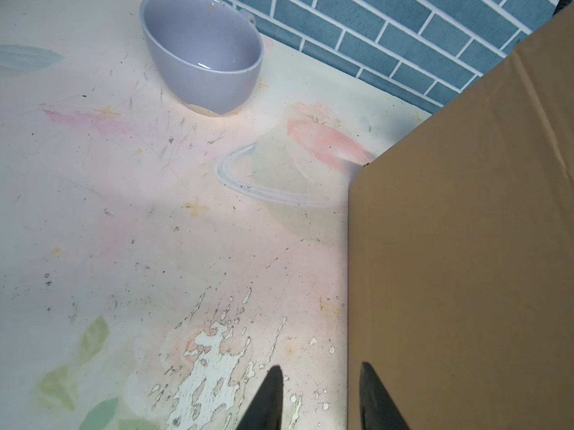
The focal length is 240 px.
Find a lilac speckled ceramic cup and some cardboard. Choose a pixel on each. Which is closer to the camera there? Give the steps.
Lilac speckled ceramic cup: at (205, 43), depth ≈ 32.1 cm
Cardboard: at (511, 257), depth ≈ 13.5 cm
Depths: 13.5 < 32.1
Answer: cardboard
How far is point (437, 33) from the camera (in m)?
0.444
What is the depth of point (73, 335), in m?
0.189
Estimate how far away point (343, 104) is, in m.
0.435
